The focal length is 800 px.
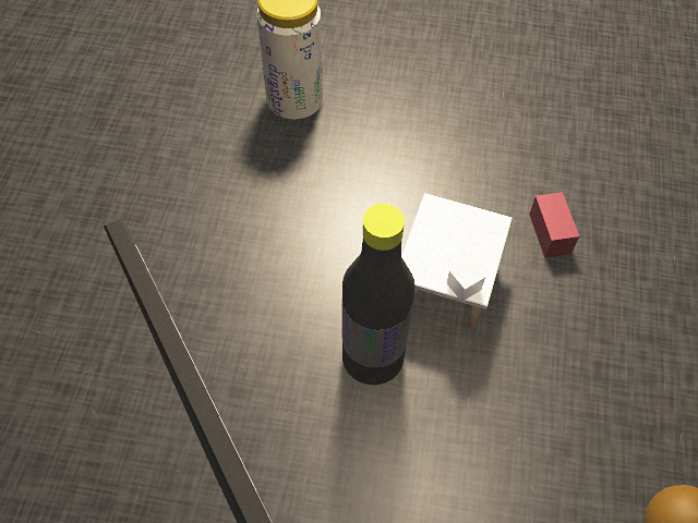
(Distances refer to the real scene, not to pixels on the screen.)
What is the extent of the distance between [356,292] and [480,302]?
0.151 m

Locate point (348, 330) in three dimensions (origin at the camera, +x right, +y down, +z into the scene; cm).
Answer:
(0.0, 6.0, 69.1)

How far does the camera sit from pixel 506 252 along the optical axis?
0.840 meters

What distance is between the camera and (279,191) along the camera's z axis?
34.64 inches

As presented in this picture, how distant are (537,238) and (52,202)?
0.518 m

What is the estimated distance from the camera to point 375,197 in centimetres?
87.7

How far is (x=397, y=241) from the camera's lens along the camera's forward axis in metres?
0.583

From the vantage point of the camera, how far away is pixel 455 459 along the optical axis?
722 millimetres

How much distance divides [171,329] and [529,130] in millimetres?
710

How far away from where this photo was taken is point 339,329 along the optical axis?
2.595ft

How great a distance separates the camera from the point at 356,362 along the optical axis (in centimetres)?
72.9

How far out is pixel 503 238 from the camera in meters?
0.772

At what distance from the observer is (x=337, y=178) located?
89.0cm

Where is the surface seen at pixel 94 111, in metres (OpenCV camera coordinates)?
(-0.292, -0.172, 0.937)

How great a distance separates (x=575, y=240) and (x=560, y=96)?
0.756 ft

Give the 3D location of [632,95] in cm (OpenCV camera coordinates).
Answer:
(34.6, -20.4, 96.2)
